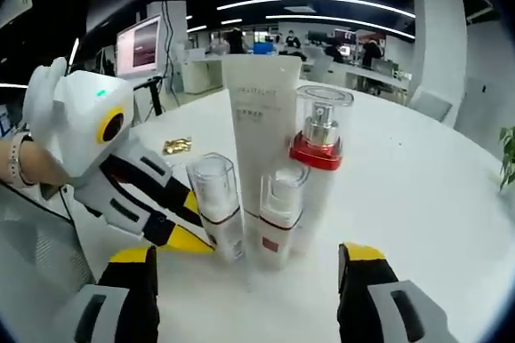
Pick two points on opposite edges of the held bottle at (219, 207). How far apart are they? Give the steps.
Real size: about 3.0 cm
Opposite edges: (199, 213), (239, 202)
Size in the image = sqrt((239 - 199)^2 + (213 - 202)^2) = 41 px
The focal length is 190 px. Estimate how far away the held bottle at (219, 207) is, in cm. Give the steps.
Distance from the camera = focal length * real size / size in the image = 190 * 3.0 / 41 = 13.9 cm
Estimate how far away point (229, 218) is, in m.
0.137
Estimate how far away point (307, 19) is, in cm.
382.7
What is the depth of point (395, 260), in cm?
15.5
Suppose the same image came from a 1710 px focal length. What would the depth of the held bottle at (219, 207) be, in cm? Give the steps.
Distance from the camera = focal length * real size / size in the image = 1710 * 3.0 / 41 = 125.1 cm
